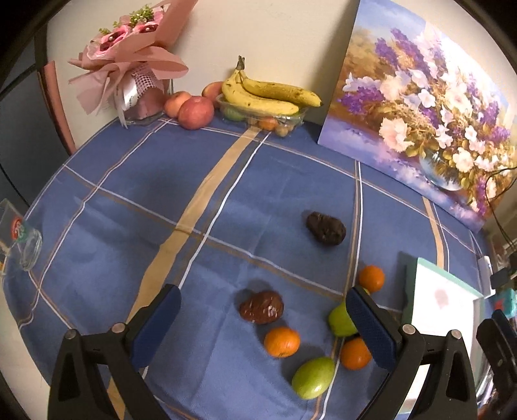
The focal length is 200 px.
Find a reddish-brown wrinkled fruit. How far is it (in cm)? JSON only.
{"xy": [262, 306], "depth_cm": 18.1}
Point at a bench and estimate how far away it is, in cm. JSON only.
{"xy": [129, 200], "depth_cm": 25.0}
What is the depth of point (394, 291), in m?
0.228
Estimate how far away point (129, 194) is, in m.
0.255
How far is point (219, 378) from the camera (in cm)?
15.5
